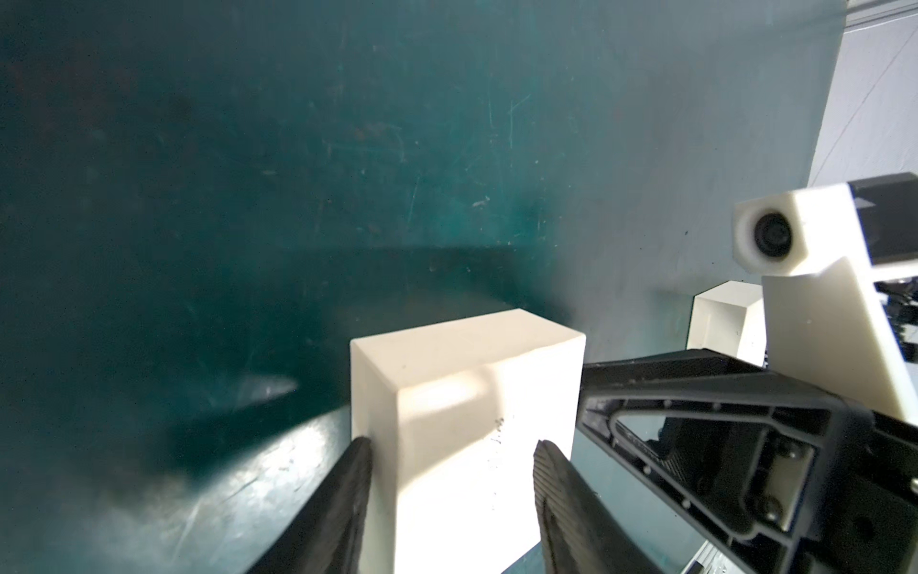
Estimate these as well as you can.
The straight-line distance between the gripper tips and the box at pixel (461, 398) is 2.3 centimetres.
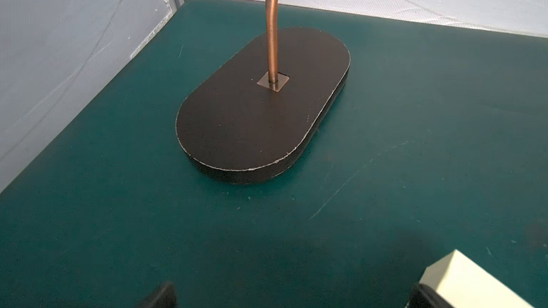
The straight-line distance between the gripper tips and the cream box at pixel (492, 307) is 10.0 centimetres.
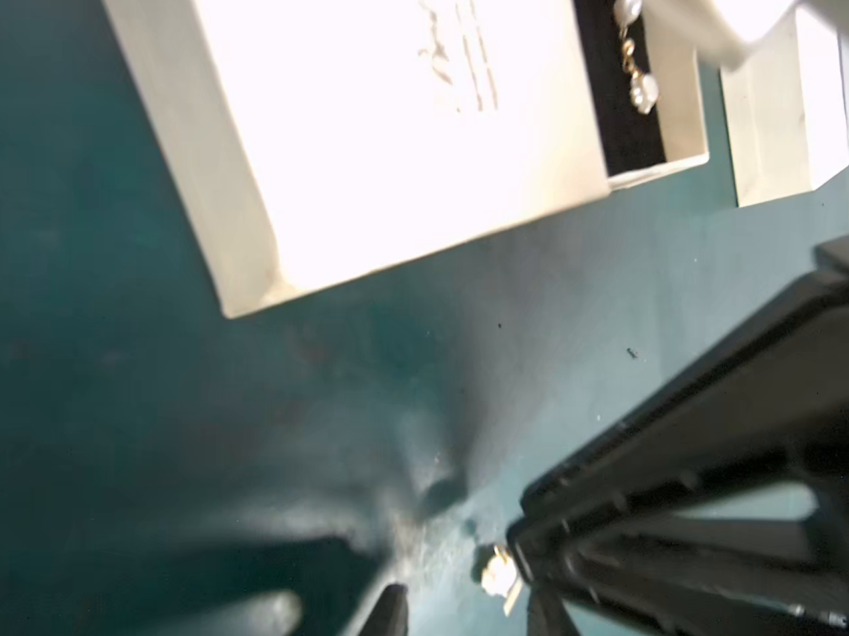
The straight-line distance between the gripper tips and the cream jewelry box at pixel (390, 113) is 9.0 centimetres.
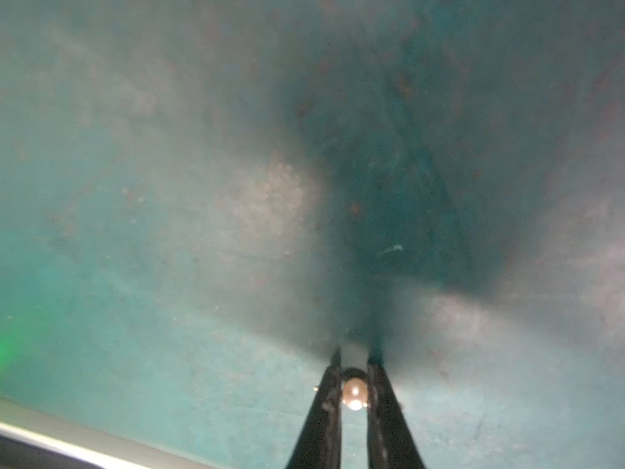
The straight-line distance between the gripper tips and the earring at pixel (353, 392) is 0.4 centimetres.
